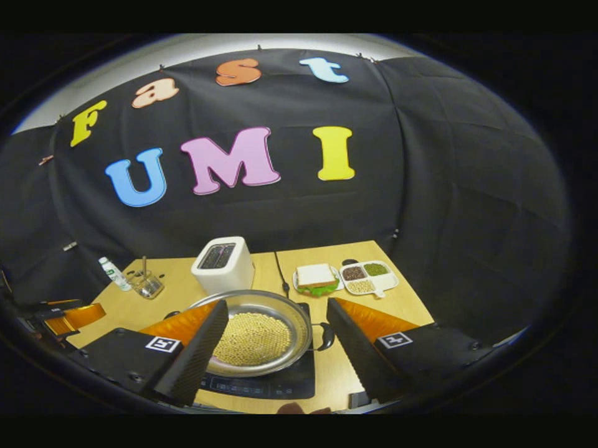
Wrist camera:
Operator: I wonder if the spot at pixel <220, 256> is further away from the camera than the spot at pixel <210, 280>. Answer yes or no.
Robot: yes
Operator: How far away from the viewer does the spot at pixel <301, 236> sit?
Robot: 83.9 cm
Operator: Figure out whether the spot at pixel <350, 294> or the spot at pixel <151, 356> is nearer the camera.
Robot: the spot at pixel <151, 356>
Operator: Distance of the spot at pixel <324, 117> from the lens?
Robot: 60.1 cm
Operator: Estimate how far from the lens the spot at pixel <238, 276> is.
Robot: 44.5 cm
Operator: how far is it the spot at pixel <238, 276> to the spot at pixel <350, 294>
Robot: 30.3 cm
